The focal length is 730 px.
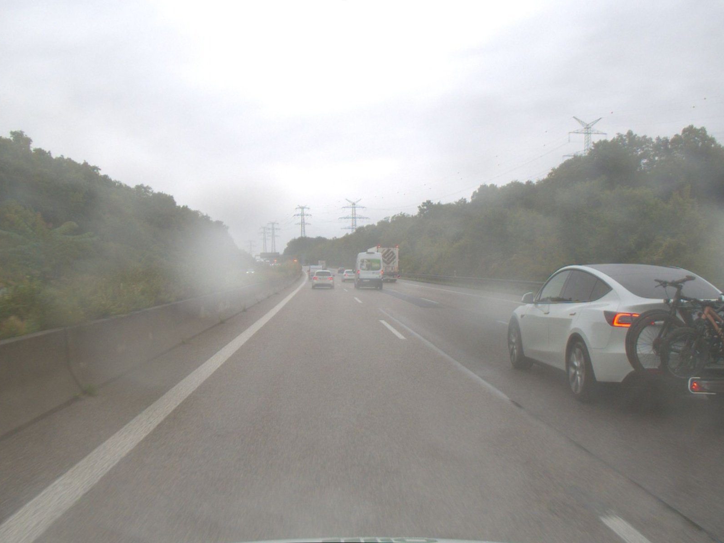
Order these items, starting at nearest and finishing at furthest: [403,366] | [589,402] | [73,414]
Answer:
[73,414], [589,402], [403,366]

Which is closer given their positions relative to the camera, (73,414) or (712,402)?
(712,402)

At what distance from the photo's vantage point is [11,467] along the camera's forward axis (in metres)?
5.60

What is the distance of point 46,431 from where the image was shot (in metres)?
6.80

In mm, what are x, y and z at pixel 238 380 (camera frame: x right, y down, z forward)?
(-1702, 1437, 10050)

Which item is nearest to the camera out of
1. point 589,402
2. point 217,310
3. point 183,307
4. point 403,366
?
point 589,402

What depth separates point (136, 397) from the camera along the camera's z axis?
8.69 metres

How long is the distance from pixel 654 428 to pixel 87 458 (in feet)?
16.5

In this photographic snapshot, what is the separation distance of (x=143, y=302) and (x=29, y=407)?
5.43 m

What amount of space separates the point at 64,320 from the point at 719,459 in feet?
24.0

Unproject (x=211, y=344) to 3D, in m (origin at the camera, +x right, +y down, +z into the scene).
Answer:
(-3.12, 1.44, 15.08)

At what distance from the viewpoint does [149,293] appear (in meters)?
14.0

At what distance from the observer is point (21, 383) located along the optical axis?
7095mm

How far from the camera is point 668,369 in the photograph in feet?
22.5

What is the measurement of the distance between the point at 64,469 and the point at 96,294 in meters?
7.47

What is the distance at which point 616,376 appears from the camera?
24.3 feet

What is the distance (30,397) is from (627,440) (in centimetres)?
581

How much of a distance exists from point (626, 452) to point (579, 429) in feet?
2.63

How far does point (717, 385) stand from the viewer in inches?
263

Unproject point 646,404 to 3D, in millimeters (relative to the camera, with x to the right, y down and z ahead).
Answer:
(2665, 1186, 6922)

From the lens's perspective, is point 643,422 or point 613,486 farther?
point 643,422

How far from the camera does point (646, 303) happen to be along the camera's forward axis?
275 inches

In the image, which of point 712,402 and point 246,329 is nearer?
point 712,402
